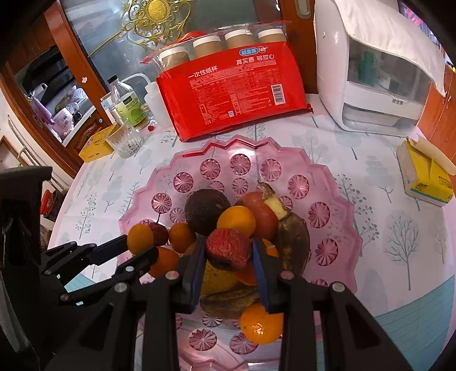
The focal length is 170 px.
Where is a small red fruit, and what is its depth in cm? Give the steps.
Location: (228, 249)
Edge pixels: (205, 249), (251, 249)
Span in the image = 251 − 205 = 46 px
Physical span ≈ 3.0 cm
Depth = focal length × physical span ÷ span in the image = 170 × 3.0 ÷ 46 = 11.1 cm
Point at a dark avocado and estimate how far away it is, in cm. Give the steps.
Location: (205, 205)
Edge pixels: (191, 229), (216, 190)
Span in the image = √((216 − 191)² + (229 − 190)²) = 46 px
Physical span ≈ 5.3 cm
Depth = focal length × physical span ÷ span in the image = 170 × 5.3 ÷ 46 = 19.6 cm
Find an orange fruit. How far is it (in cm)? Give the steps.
Location: (238, 218)
Edge pixels: (221, 214), (255, 224)
Span in the image = √((255 − 221)² + (224 − 214)²) = 35 px
Physical span ≈ 3.1 cm
Depth = focal length × physical span ÷ span in the image = 170 × 3.1 ÷ 35 = 15.1 cm
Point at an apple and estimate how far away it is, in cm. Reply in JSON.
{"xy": [266, 221], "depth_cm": 16.8}
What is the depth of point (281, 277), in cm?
7.6
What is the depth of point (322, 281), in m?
0.14
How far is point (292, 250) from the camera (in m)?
0.15
